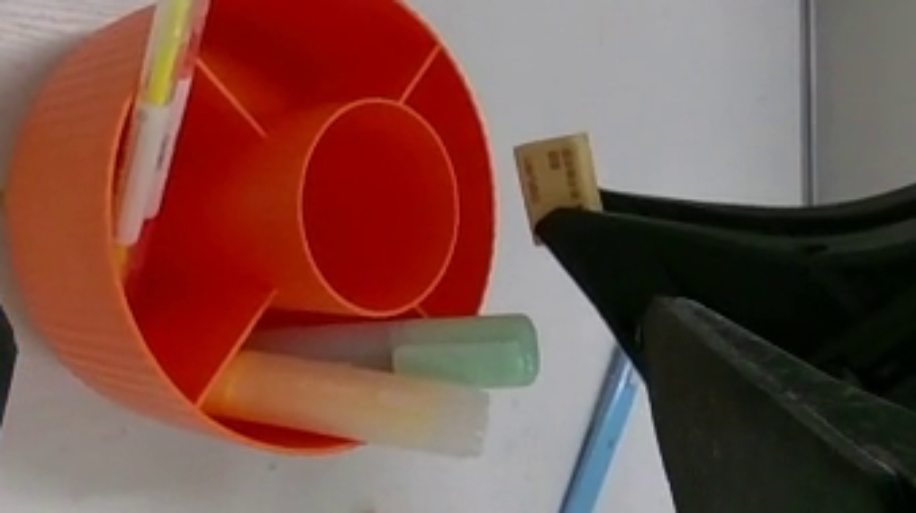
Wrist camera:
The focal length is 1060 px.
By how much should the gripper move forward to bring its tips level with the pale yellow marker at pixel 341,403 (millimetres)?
About 74 mm, forward only.
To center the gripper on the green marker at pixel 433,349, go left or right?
Right for the green marker at pixel 433,349.
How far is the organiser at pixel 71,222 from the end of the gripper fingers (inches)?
Close to 6.2 in.
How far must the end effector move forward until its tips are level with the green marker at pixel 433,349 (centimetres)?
Roughly 9.1 cm ahead of the tips.
